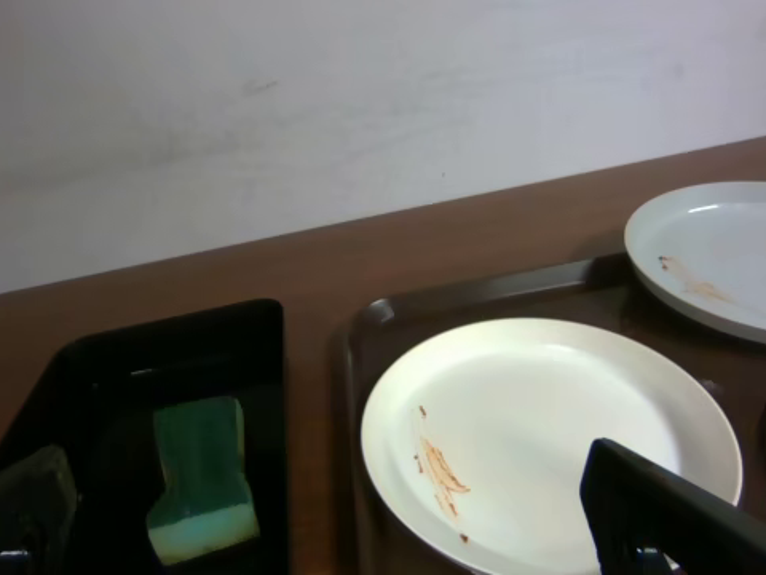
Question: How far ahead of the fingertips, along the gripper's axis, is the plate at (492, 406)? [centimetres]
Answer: 18.9 centimetres forward.

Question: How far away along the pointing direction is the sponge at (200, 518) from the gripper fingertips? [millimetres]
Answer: Estimated 114 millimetres.

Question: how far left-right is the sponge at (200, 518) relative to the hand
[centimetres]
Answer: 6.8 centimetres left to line up with the sponge at (200, 518).

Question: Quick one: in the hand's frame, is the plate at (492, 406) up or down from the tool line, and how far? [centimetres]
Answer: For the arm to point straight at the plate at (492, 406), its up/down shift in gripper coordinates is 13.8 centimetres down.

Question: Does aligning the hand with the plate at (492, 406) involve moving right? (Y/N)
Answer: Y.

